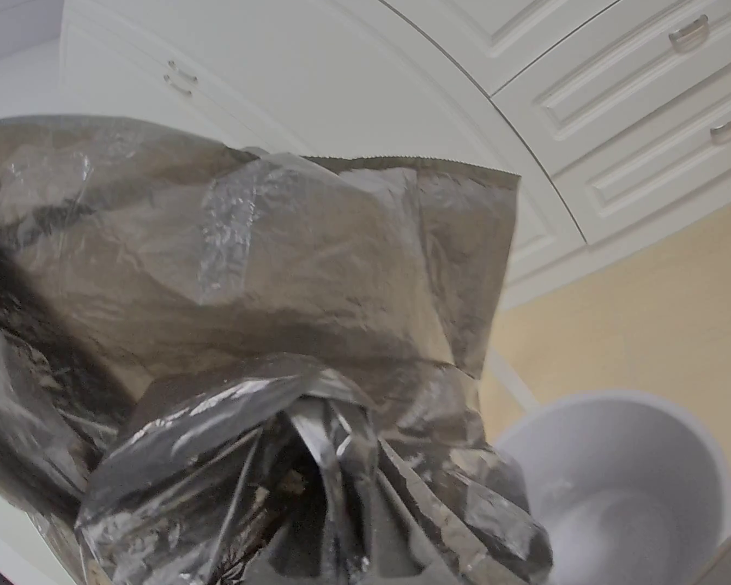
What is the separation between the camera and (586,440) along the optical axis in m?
0.22

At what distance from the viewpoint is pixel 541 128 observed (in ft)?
1.41

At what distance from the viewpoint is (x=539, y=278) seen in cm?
63.4

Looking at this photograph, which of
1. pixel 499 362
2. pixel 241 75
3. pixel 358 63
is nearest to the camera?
pixel 499 362

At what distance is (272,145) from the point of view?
2.064ft

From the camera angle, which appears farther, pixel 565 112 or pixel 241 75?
pixel 241 75

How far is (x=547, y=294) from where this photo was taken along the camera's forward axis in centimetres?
65.1

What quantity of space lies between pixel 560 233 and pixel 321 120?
0.56 metres

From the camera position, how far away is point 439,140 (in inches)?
20.41

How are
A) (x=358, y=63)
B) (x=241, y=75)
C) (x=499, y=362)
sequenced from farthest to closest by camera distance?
(x=241, y=75) → (x=358, y=63) → (x=499, y=362)

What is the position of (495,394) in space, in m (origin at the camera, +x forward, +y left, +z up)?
(0.556, -0.282, -0.211)

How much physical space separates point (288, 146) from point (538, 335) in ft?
2.36

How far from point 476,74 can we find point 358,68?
0.21 metres

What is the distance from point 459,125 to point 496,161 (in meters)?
0.10

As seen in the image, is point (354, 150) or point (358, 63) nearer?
point (358, 63)

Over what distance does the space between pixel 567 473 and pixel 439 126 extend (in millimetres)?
581

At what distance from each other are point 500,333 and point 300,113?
70.4cm

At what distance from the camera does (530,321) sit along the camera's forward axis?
2.101 feet

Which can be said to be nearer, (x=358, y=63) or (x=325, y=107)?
(x=358, y=63)

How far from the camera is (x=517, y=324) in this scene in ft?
2.19

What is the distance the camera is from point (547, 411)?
223 millimetres

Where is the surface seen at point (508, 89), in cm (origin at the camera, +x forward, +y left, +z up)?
(40.9, -24.8, 35.1)

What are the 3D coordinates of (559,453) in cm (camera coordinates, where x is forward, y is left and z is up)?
(23.6, -20.6, -16.1)
